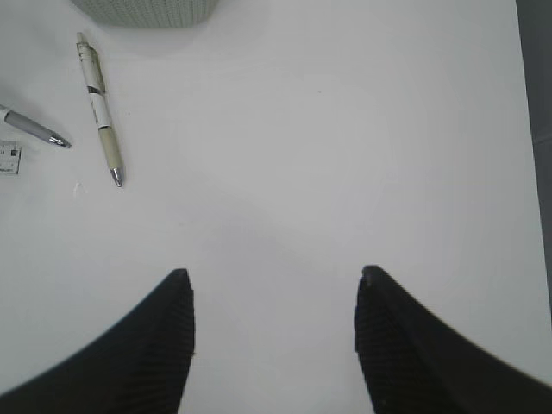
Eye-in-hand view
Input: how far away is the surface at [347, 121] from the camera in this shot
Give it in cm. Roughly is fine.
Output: 42
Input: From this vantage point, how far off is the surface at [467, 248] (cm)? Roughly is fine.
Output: 42
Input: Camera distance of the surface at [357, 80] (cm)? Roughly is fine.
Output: 43
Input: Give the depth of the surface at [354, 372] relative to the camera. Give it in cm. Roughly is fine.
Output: 39
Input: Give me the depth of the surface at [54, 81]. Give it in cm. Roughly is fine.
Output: 39
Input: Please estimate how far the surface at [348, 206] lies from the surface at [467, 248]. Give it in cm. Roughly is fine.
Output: 13
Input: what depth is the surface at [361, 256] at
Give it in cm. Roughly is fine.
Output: 41
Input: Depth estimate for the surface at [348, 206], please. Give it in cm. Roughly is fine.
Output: 41
